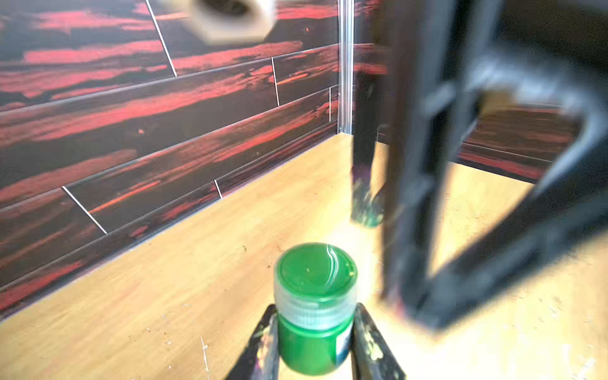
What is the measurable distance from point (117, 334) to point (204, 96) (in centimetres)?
40.2

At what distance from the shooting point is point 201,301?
0.330 metres

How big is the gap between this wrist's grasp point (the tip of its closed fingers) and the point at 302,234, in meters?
0.327

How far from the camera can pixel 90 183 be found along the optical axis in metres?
0.360

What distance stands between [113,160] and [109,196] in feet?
0.213

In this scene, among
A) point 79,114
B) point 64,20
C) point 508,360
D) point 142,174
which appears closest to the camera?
point 508,360

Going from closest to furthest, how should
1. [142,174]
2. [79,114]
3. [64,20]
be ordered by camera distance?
[64,20] < [79,114] < [142,174]

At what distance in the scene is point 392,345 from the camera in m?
0.264

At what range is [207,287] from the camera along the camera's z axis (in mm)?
349

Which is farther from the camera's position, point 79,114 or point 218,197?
point 218,197

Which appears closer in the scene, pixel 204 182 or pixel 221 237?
pixel 221 237

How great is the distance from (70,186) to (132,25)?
0.259 metres

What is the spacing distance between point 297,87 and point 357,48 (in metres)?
0.240

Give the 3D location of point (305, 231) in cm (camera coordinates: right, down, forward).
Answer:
(-1.2, 7.4, 42.6)

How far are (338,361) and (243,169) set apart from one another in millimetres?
548

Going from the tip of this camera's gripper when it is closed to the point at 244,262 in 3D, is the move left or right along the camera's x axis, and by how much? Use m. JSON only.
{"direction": "left", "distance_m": 0.119}

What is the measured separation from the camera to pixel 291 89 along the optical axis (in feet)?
1.946

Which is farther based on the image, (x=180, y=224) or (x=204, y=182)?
(x=204, y=182)

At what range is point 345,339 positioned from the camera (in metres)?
0.076

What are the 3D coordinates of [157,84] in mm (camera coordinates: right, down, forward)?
(-270, -178, 372)

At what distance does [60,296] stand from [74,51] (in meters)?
0.366

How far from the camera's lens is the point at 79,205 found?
36.0cm

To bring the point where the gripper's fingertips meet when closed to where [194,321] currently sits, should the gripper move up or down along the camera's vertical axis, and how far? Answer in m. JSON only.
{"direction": "down", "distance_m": 0.125}

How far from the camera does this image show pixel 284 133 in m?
0.634

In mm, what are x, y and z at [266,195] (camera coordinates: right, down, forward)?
(-110, 8, 527)

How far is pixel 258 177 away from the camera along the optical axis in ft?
1.924

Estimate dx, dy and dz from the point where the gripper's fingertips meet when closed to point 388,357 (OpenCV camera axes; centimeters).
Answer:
(2.4, -0.2, -2.8)
